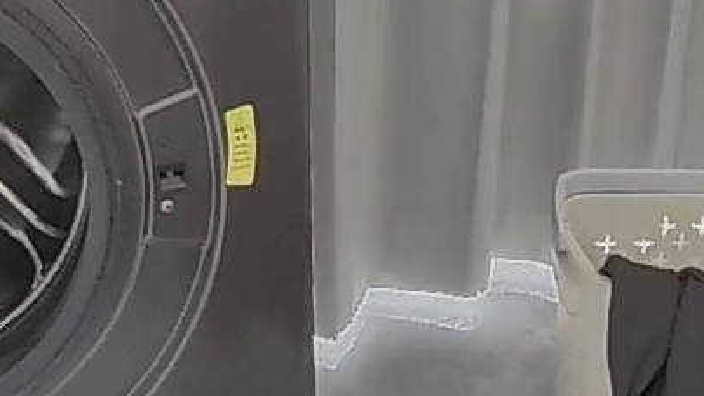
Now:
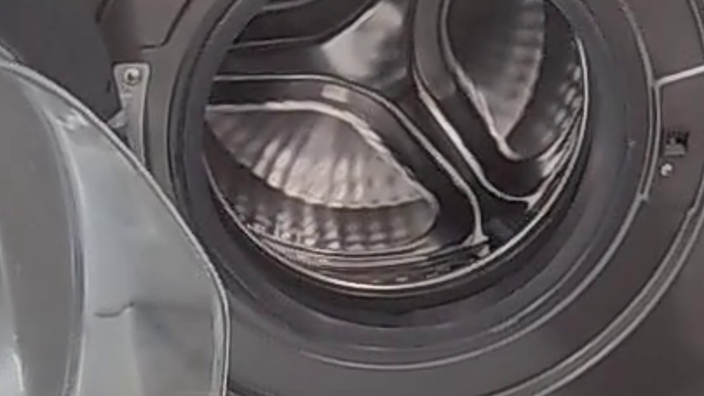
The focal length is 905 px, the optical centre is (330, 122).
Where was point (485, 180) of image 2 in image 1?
[39, 224]
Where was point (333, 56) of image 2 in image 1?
out of view
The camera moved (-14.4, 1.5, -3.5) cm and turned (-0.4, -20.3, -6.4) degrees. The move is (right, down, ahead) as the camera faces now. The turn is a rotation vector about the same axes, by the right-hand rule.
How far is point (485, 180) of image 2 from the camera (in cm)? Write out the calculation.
Match in image 1: (39, 224)
Lens distortion: too large to triangulate
Depth ≈ 91.5 cm
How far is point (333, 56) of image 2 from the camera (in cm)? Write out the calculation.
Match in image 1: out of view, so can't triangulate
Depth ≈ 89.5 cm
